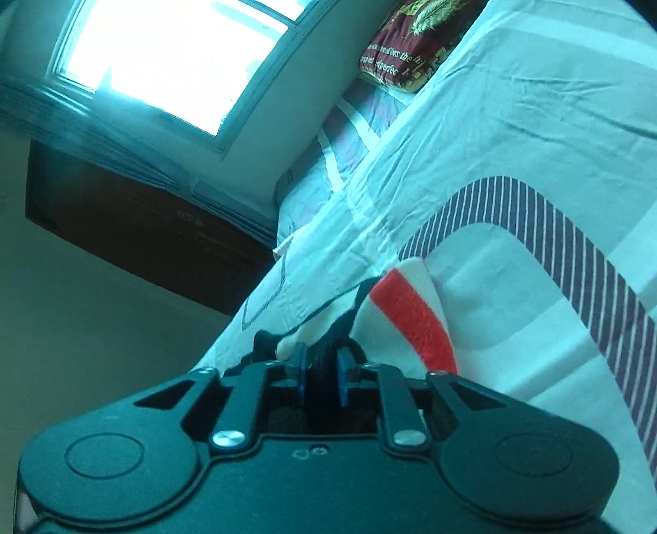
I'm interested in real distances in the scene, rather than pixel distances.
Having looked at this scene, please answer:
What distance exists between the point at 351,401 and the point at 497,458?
0.171 ft

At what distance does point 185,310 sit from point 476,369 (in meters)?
2.519

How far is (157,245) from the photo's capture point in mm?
1996

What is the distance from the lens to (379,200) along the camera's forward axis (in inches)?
9.74

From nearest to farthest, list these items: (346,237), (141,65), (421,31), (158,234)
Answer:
(346,237) < (421,31) < (141,65) < (158,234)

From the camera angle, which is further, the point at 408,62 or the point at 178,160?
the point at 178,160

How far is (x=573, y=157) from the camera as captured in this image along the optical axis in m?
0.106

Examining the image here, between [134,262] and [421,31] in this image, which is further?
[134,262]

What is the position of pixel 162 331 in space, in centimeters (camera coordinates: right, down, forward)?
(-124.2, 37.6, 211.5)

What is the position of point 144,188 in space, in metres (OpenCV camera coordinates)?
(-1.166, -0.609, 1.681)

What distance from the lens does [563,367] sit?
0.287 feet

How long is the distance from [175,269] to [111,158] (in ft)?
3.346

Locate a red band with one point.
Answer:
(415, 321)

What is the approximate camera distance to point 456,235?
6.32 inches

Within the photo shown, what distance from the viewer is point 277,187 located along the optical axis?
177.0 centimetres

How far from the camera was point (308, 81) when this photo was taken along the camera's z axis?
139.3 cm

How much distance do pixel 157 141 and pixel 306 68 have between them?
0.941m

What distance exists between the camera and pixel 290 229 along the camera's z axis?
1.221 m
